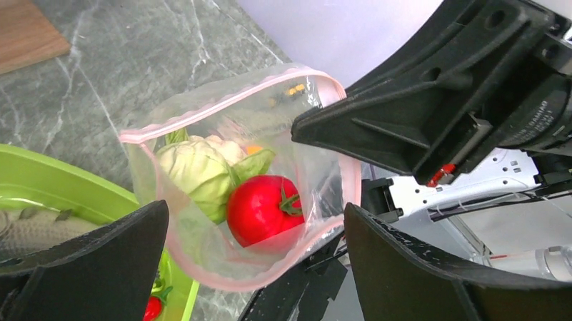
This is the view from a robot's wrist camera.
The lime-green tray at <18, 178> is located 316 millimeters from the end effector's fingertips.
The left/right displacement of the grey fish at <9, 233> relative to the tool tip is 249 millimeters left.
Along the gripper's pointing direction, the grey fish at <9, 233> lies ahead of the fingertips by 60 millimeters.
